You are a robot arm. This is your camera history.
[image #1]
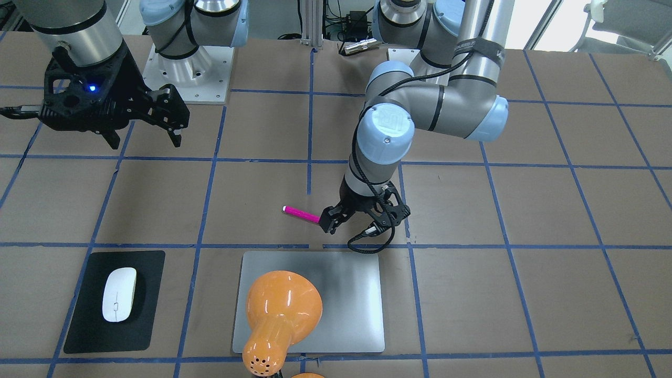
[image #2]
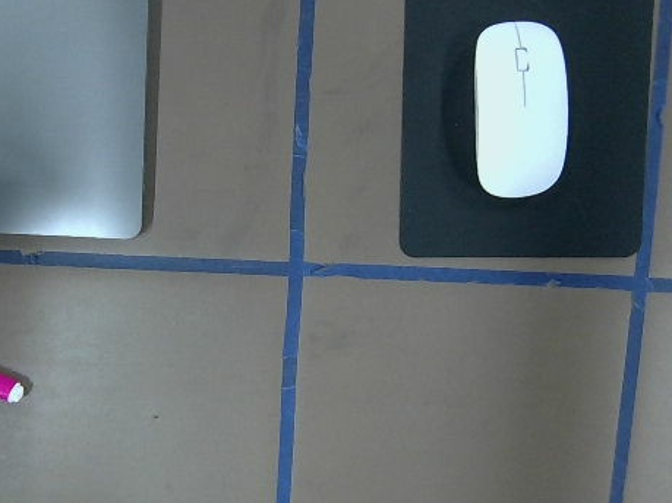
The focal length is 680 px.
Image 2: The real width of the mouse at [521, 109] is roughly 60 mm.
